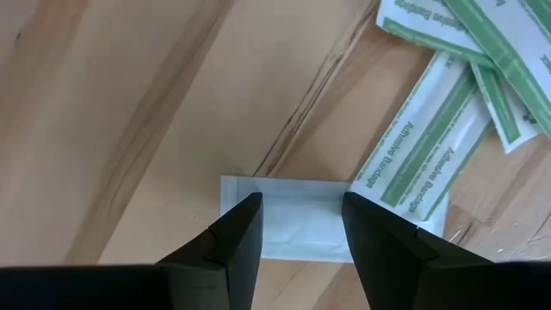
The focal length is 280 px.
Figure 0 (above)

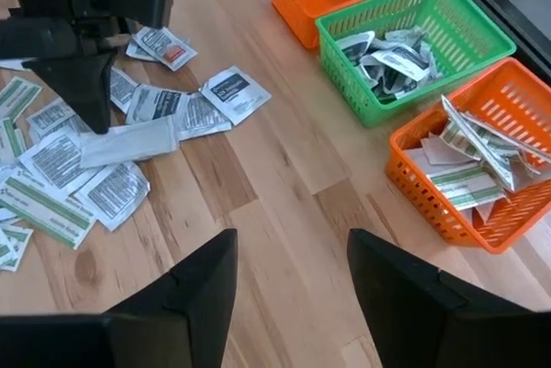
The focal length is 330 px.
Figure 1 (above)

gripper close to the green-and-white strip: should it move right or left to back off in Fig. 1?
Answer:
right
